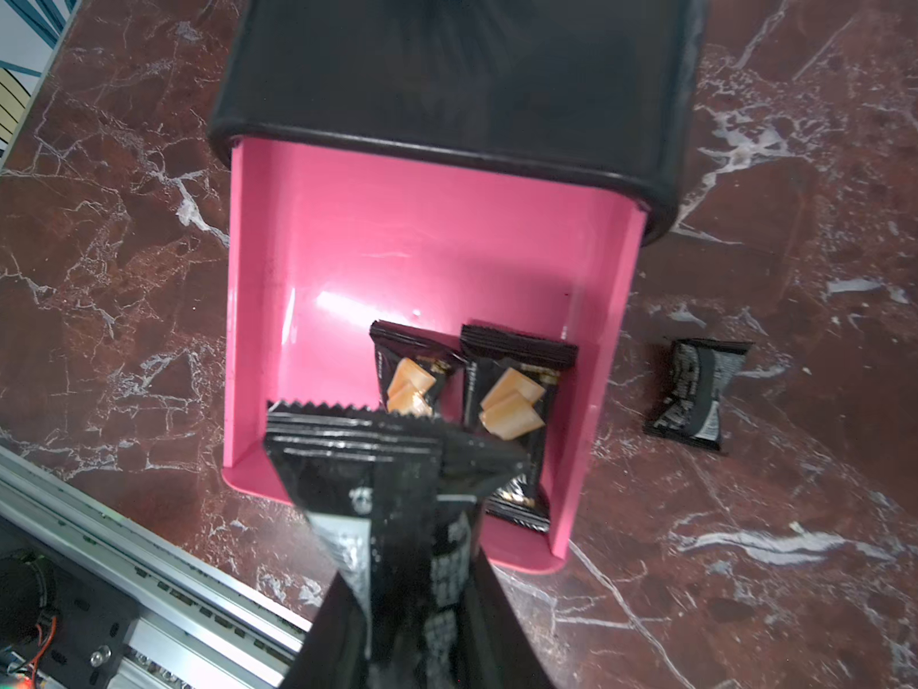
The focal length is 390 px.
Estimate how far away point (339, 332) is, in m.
0.21
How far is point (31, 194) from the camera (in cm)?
39.0
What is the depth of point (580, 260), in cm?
17.8
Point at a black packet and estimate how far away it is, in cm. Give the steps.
Position in the image: (705, 364)
Edge pixels: (681, 441), (711, 339)
Apparent span = √((711 − 681)² + (441 − 339)²) = 106 px
Actual span ≈ 6.7 cm
Distance = focal length × actual span ÷ apparent span = 390 × 6.7 ÷ 106 = 24.7 cm
